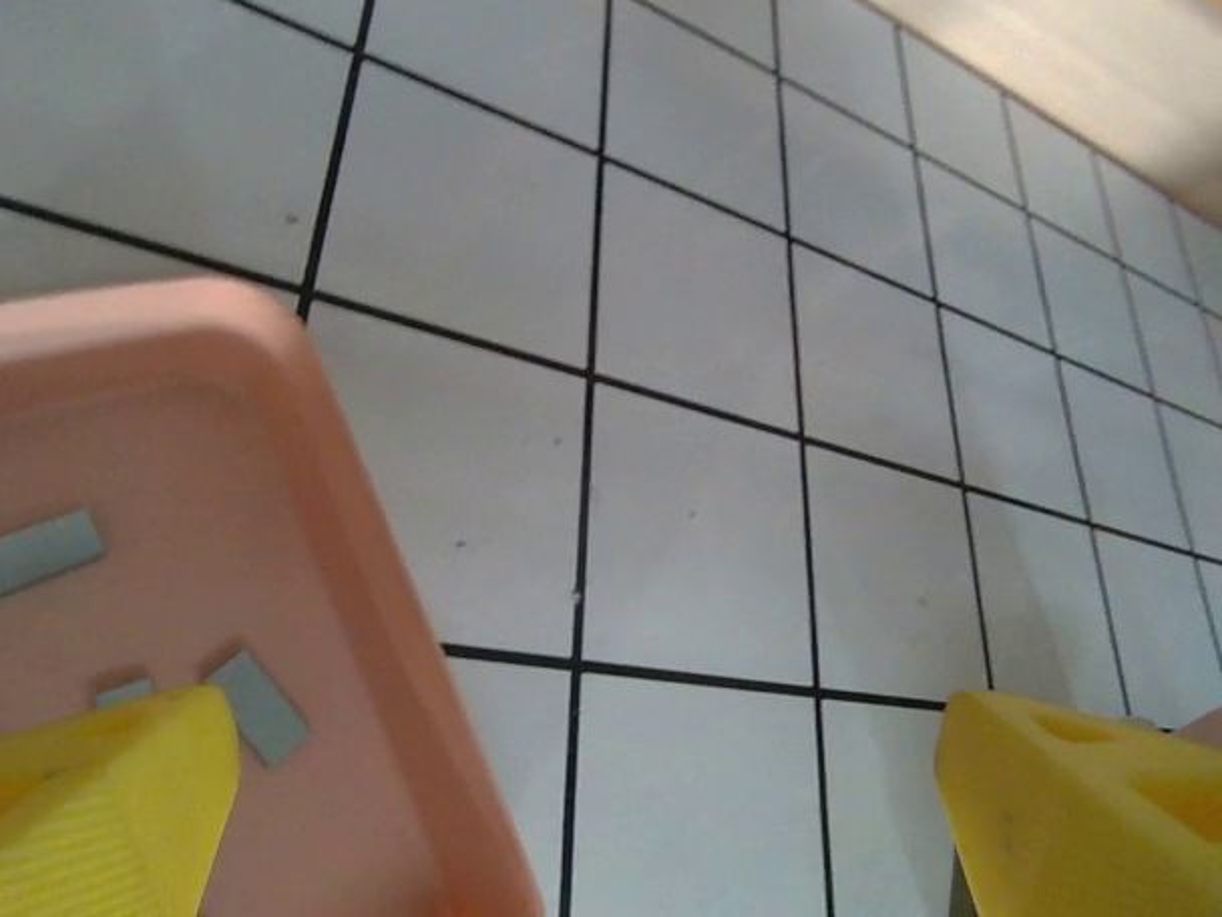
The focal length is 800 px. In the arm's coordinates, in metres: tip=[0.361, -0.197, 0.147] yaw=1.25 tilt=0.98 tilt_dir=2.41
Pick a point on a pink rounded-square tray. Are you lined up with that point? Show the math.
Pink rounded-square tray: at (169, 409)
Where the gripper would land if it went straight down: (315, 752)
Gap right in the picture ≈ -0.049 m
Gap up in the picture ≈ 0.084 m
Picture right, in the arm's axes = (cos(yaw), sin(yaw)) = (cos(1.25), sin(1.25)) = (0.315, 0.949)
Picture up, in the arm's axes = (-sin(yaw), cos(yaw)) = (-0.949, 0.315)
Move = gap right · picture right + gap up · picture up = -0.049 · (0.315, 0.949) + 0.084 · (-0.949, 0.315) = (-0.095, -0.020) m
Target = tip + move = (0.361, -0.197) + (-0.095, -0.020) = (0.266, -0.217) m
Length of the move = √((-0.095)² + (-0.020)²) = 0.097 m
Lined up (within 0.02 m)? 0.097 ≥ 0.02, so no
